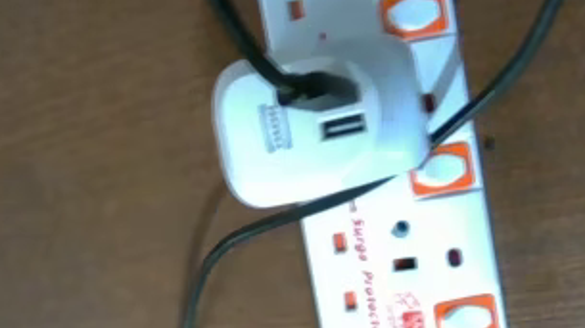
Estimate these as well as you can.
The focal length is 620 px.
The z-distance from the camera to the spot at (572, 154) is 0.235m.
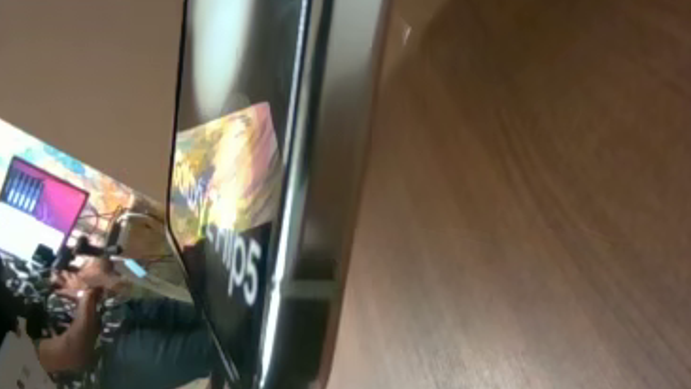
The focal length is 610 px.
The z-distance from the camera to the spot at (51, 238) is 2.077m.
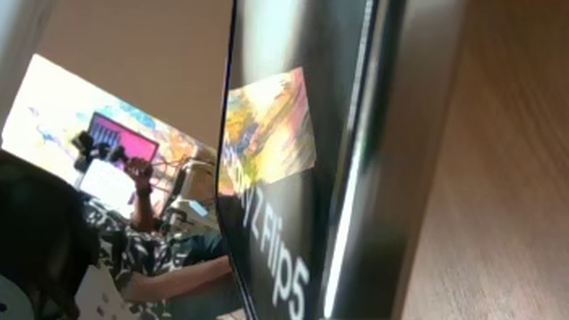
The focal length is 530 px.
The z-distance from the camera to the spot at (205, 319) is 1.579m.
